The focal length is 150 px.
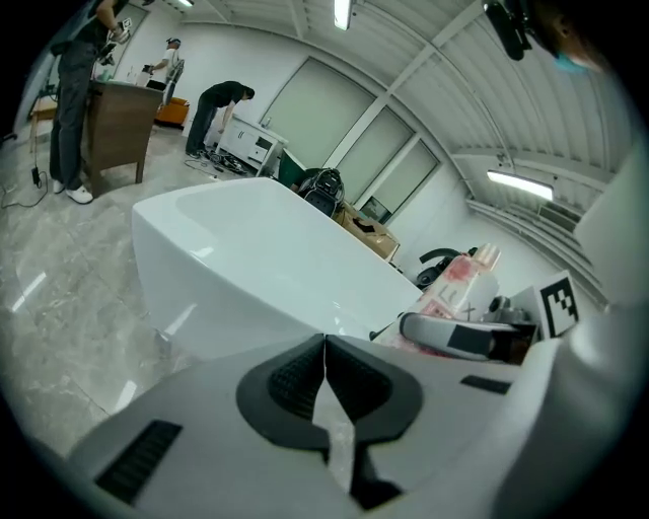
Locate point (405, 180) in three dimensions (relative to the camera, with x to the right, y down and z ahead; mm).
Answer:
(1764, -1730, 2927)

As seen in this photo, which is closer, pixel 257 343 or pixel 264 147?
pixel 257 343

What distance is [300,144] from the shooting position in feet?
8.599

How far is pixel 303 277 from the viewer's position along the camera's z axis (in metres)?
0.941

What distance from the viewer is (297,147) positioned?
265.1 centimetres

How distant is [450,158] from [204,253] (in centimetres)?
421.7

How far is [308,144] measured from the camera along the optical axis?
8.613ft

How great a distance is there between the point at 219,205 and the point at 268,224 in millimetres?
411

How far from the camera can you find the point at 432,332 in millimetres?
100

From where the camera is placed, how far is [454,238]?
127.23 inches

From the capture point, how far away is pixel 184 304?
26.3 cm

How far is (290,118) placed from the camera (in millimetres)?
2340

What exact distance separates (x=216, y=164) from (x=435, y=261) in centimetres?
495.5

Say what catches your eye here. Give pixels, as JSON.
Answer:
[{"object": "bottle", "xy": [461, 284]}]

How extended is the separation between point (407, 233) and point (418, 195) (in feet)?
3.080

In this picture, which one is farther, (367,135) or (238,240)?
(367,135)

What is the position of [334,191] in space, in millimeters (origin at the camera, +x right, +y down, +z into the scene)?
(97, -707, 1499)

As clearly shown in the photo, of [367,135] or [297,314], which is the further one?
[367,135]
